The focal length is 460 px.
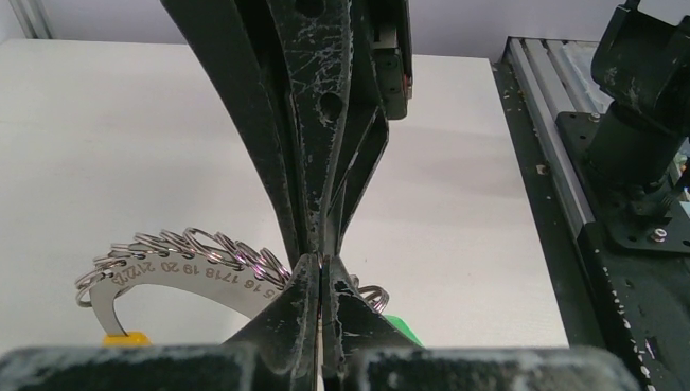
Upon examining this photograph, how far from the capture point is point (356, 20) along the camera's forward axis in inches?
5.36

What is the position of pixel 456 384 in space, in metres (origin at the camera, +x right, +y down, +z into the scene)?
(0.008, 0.013, 0.032)

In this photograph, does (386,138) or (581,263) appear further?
(581,263)

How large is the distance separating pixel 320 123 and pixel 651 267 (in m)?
0.327

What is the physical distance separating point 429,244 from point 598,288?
5.04 inches

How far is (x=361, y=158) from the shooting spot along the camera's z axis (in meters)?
0.200

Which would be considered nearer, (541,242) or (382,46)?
(382,46)

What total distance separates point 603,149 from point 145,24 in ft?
2.131

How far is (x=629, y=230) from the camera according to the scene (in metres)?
0.367

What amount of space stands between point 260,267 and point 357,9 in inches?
3.73

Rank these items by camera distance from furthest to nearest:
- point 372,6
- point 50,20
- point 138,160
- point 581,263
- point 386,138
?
point 50,20 → point 138,160 → point 581,263 → point 386,138 → point 372,6

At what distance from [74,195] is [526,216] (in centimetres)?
40.2

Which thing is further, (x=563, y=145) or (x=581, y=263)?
(x=563, y=145)

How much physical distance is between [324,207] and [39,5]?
777 mm

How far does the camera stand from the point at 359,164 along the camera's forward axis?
20.1cm

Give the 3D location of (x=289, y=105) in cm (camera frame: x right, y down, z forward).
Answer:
(-1.7, -2.8, 14.2)

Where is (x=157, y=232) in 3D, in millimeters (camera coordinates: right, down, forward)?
(-157, 31, 374)

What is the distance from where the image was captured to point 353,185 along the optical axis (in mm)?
201

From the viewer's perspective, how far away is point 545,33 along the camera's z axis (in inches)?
26.08

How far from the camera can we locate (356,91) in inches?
6.73

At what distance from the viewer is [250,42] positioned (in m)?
0.126

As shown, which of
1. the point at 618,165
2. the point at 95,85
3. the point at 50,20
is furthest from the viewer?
the point at 50,20

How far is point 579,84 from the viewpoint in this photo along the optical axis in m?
0.564
